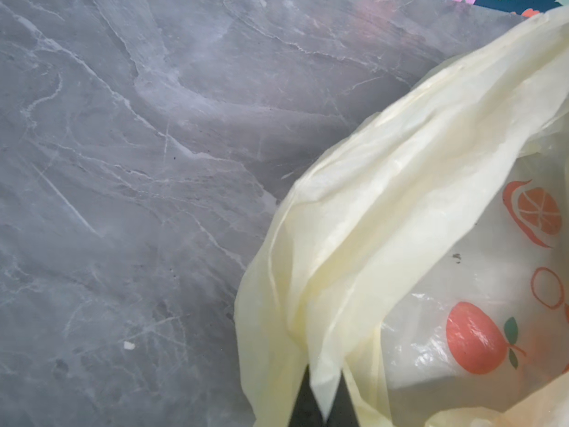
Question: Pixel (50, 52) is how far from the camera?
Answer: Approximately 26.7 centimetres.

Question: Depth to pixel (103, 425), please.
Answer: About 16.9 centimetres.

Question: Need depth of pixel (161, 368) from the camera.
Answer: It's about 18.1 centimetres away.

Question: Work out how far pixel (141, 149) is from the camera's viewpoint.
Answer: Maybe 23.8 centimetres.

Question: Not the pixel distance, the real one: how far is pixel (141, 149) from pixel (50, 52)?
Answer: About 11.4 centimetres apart.

